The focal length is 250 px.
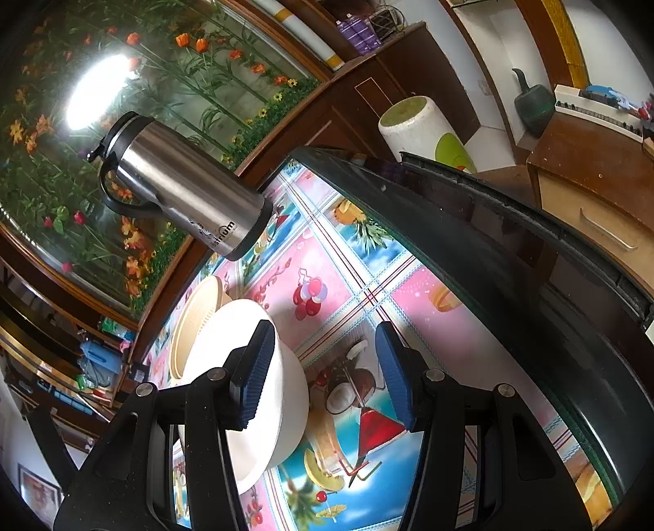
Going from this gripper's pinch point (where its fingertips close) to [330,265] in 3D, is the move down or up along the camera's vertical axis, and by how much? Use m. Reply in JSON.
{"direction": "up", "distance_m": 0.038}

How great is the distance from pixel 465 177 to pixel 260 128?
1069 mm

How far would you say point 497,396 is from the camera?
62mm

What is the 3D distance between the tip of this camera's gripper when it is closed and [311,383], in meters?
0.065

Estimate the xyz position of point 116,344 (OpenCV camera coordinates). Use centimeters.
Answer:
(-140.7, 52.9, 122.0)

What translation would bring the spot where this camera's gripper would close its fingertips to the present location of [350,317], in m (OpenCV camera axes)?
(0.018, 0.000, 0.050)

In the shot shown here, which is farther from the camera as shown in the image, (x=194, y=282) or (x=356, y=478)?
(x=194, y=282)

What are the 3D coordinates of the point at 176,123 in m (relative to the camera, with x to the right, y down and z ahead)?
(-0.695, -0.675, 0.898)

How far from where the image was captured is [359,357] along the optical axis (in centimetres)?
15.6

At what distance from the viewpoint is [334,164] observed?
1.056 feet

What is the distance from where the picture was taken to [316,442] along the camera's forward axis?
0.140 metres

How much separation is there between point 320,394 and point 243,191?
0.317 meters

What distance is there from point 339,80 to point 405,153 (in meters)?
0.913

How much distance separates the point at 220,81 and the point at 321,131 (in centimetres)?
56.1

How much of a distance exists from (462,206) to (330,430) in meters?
0.182

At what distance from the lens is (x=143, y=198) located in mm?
289

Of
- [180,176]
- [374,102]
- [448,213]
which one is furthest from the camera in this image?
[374,102]

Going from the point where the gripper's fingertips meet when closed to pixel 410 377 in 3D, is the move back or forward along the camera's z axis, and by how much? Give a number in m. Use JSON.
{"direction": "back", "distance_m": 0.052}

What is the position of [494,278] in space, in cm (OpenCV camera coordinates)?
(9.4, 0.6, 11.6)

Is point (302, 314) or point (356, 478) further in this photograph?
point (302, 314)

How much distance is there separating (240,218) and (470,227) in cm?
31.2

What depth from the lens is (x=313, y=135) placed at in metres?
1.073

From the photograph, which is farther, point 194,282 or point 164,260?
point 164,260

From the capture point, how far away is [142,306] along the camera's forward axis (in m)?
1.226

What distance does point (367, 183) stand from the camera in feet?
0.798

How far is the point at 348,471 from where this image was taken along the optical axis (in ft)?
0.371

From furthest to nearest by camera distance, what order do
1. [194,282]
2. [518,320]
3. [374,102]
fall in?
[374,102]
[194,282]
[518,320]
